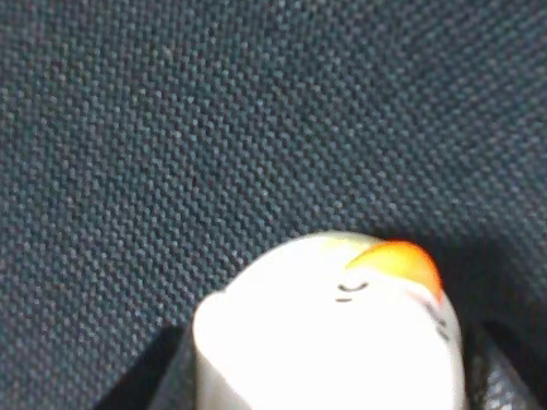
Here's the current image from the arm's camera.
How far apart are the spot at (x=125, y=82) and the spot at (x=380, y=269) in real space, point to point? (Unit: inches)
About 2.2 in.
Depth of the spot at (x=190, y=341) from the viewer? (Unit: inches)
About 4.5 in.
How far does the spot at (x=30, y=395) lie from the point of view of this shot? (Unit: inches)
About 5.7 in.
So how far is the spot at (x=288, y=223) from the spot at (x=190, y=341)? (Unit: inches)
About 1.2 in.
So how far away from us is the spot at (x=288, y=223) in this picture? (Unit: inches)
About 5.4 in.
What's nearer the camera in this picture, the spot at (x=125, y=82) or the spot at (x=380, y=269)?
The spot at (x=380, y=269).
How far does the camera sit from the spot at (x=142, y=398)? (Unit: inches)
About 3.8 in.
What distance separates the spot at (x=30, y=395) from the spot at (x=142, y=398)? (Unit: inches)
About 2.3 in.
